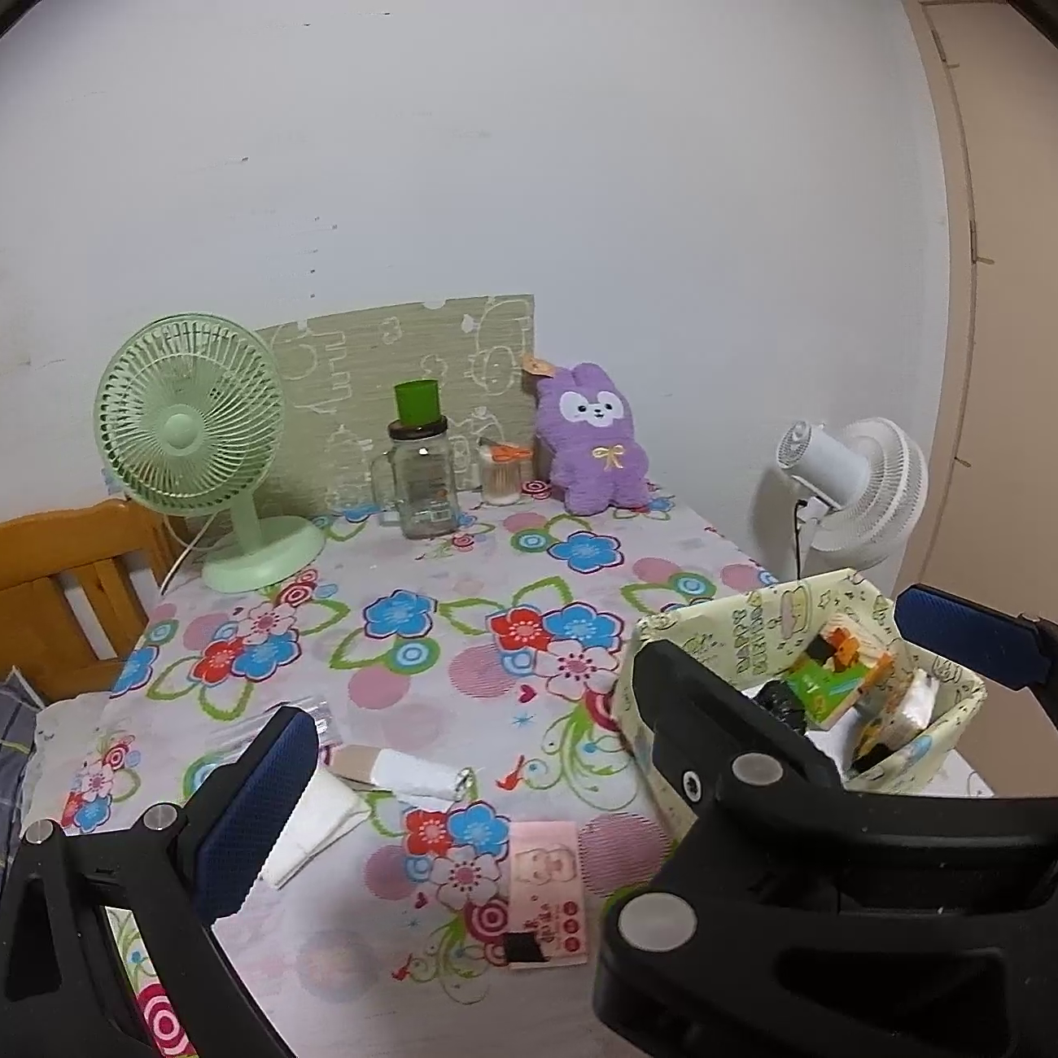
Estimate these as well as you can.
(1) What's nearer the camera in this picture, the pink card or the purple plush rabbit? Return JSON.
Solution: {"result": "pink card"}
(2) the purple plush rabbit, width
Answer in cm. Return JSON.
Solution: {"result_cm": 11.7}
